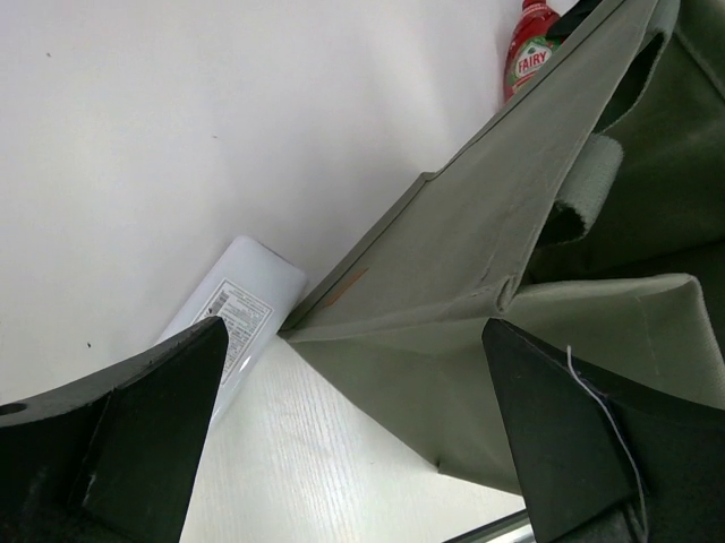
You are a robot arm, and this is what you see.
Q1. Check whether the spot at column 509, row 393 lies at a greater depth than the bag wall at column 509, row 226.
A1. no

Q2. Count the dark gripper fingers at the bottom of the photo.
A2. There are two dark gripper fingers.

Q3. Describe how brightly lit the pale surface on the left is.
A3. Fairly bright

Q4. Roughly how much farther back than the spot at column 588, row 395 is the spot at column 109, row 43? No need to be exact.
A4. 34 centimeters

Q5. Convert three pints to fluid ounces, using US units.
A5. Three US pints are 48 US fluid ounces.

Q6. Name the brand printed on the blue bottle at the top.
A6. The bottle is red; it says Fairy.

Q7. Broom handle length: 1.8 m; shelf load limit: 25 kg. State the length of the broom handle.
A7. 1.8 m

